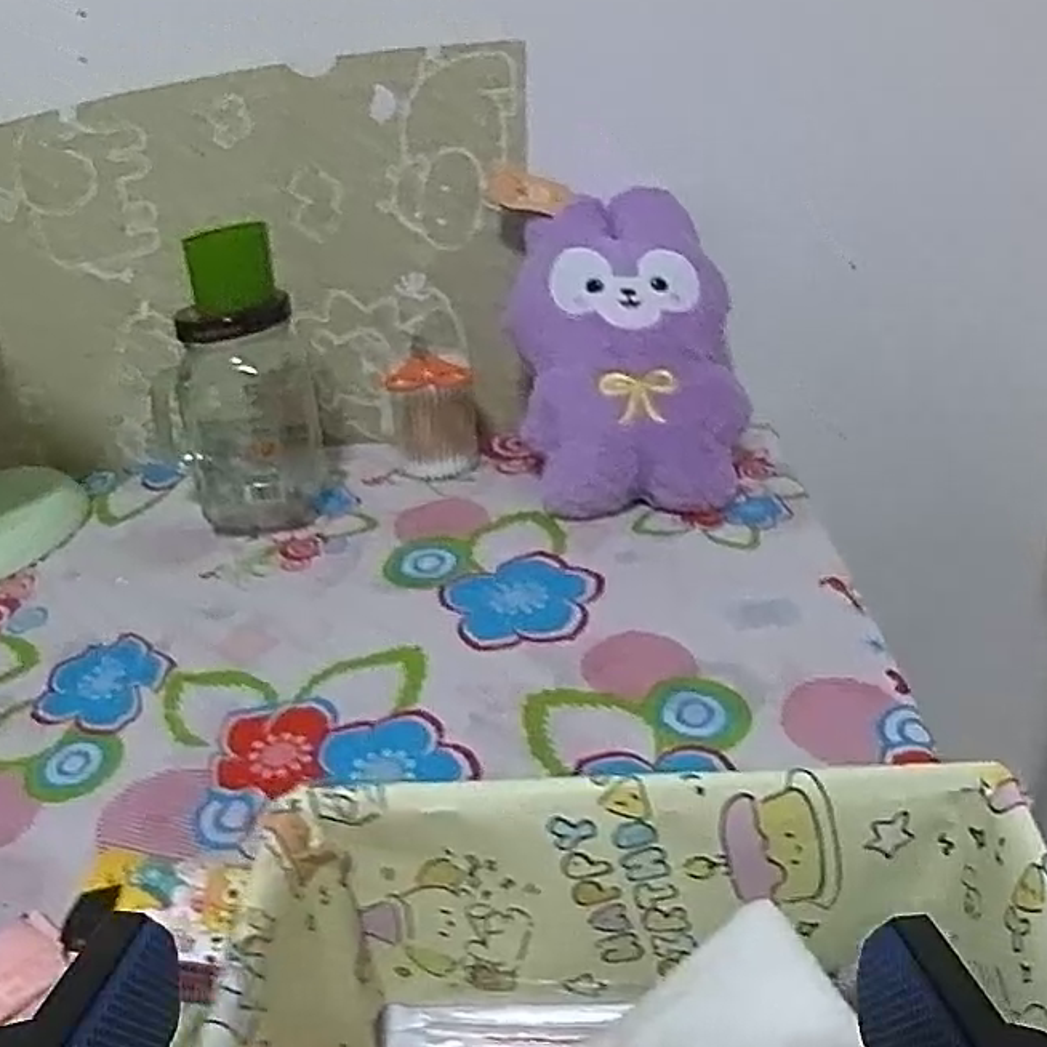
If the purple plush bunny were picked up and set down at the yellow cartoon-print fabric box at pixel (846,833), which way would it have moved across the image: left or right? right
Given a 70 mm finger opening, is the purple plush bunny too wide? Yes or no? Yes
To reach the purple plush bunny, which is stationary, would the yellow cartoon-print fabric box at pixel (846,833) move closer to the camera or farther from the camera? farther
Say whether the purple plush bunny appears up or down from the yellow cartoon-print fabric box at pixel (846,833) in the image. up
